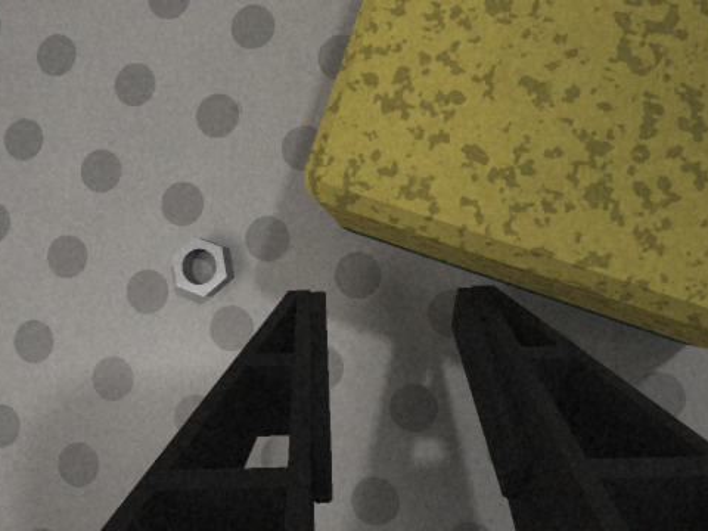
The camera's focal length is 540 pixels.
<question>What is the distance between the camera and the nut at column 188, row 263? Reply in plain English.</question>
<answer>Close to 0.100 m.</answer>
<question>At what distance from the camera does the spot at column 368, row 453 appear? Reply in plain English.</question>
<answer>0.099 m from the camera.</answer>
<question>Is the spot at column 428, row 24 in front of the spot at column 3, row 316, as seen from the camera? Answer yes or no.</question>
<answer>Yes.</answer>
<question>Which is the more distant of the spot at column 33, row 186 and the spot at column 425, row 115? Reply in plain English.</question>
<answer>It would be the spot at column 33, row 186.</answer>
